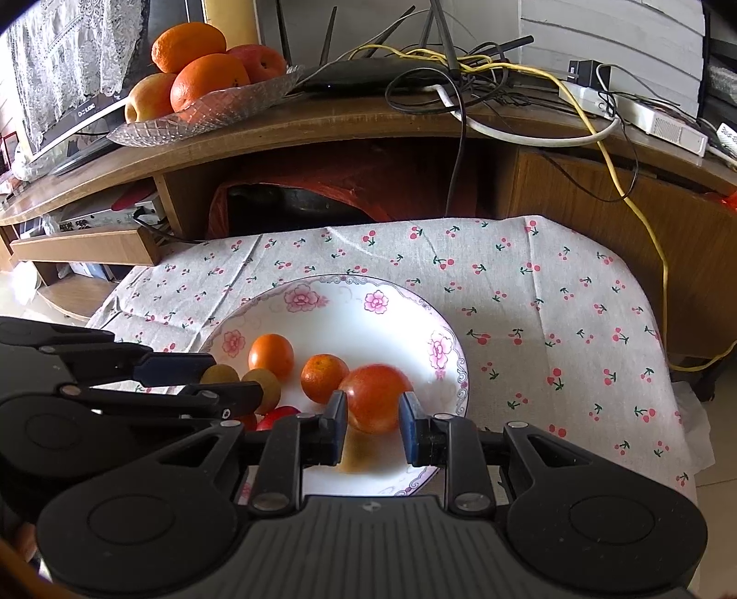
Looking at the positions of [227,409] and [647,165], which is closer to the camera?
[227,409]

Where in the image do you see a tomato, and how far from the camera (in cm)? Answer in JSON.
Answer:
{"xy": [376, 399], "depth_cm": 17.6}

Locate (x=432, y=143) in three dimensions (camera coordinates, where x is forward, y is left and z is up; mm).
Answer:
(429, -85, 247)

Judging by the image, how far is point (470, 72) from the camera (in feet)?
1.09

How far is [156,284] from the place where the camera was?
34.6 centimetres

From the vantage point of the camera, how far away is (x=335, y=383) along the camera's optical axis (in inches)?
8.00

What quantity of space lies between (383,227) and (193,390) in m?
0.25

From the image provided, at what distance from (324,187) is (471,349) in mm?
244

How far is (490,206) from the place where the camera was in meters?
0.43

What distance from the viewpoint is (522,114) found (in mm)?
251

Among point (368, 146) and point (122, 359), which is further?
point (368, 146)

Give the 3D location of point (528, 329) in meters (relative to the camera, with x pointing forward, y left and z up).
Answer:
(0.246, -0.121, -0.008)

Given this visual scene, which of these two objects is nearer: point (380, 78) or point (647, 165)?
point (647, 165)

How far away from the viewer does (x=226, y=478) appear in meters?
0.07

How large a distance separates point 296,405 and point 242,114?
0.29m

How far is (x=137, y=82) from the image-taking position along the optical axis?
408 mm

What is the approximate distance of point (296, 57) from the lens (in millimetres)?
466

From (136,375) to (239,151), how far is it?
0.796 feet
